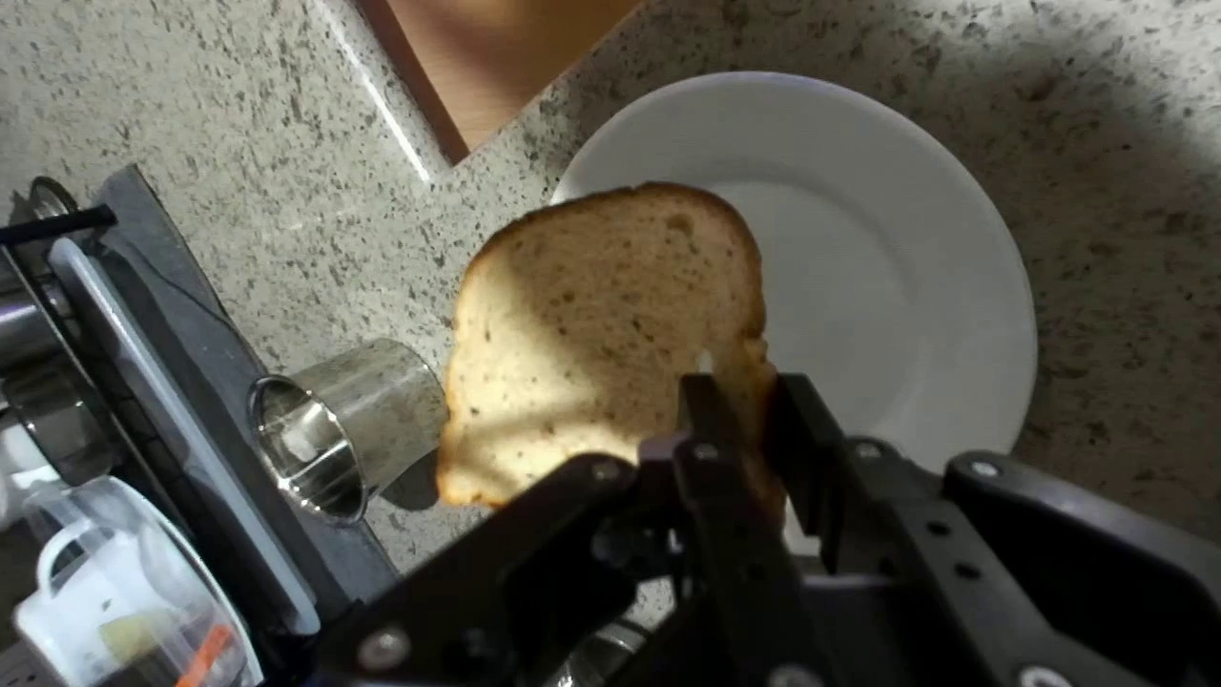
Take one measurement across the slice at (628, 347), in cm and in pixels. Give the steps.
True size ≈ 8.1 cm
Edges: (452, 339), (767, 354)
Apparent size = √((767 - 452)² + (354 - 339)²) = 315 px
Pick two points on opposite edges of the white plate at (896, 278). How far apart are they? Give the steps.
True size ≈ 18.9 cm
Edges: (648, 93), (1030, 395)
Apparent size = √((1030 - 648)² + (395 - 93)²) = 487 px
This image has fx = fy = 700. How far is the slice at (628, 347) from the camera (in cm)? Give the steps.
Depth = focal length × true size / apparent size = 700 × 8.1 / 315 = 18.0 cm
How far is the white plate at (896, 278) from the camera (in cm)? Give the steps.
Depth = focal length × true size / apparent size = 700 × 18.9 / 487 = 27.2 cm
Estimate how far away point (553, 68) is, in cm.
33.0
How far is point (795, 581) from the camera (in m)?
0.087
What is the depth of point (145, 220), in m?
0.544
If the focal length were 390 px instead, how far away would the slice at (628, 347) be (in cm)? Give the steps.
Depth = focal length × true size / apparent size = 390 × 8.1 / 315 = 10.0 cm
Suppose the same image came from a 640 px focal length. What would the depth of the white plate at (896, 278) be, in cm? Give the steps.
Depth = focal length × true size / apparent size = 640 × 18.9 / 487 = 24.8 cm
